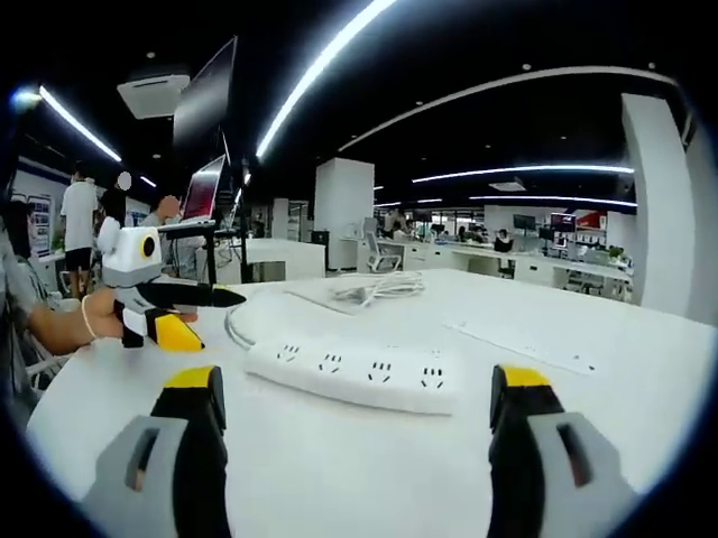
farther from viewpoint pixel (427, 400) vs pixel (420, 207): Pixel (420, 207)
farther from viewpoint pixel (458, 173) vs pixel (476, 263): Pixel (458, 173)
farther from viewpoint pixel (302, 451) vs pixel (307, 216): Pixel (307, 216)
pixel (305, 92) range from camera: 2.4 metres
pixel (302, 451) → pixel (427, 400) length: 0.1 metres
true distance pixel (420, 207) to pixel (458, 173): 1.2 metres
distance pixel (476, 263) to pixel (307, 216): 3.7 metres
